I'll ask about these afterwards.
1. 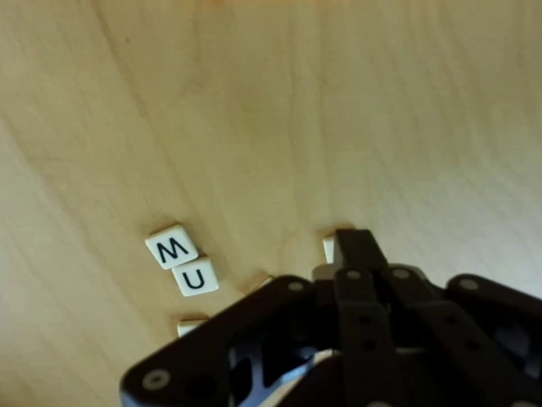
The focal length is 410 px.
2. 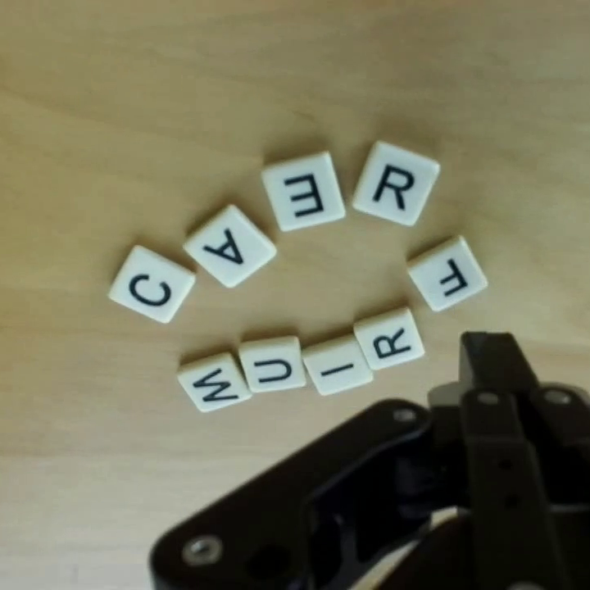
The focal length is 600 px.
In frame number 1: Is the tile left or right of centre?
Left
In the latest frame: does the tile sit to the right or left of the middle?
Left
